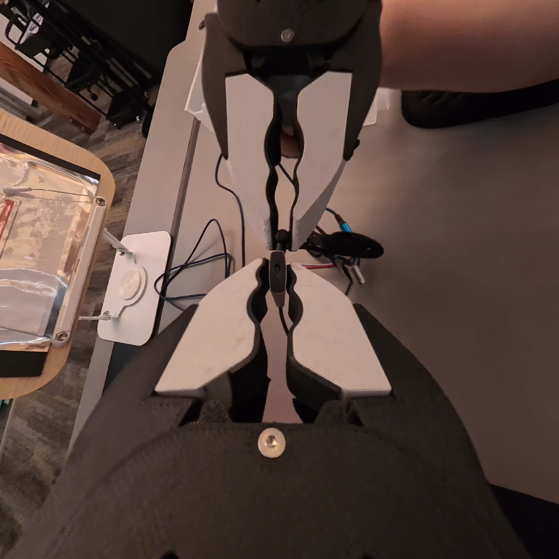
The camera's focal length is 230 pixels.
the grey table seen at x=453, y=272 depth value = 26 cm
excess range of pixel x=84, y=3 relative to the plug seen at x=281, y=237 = 48 cm
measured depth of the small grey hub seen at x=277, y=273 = 12 cm
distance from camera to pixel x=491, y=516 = 4 cm
